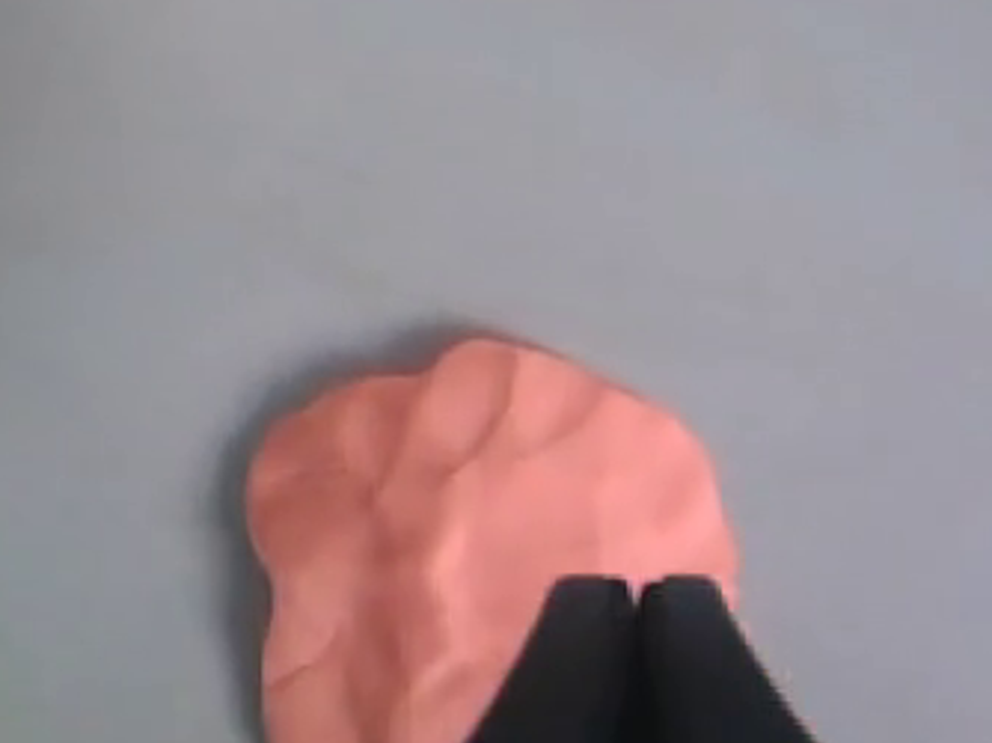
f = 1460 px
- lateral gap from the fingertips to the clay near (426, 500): left 0.026m
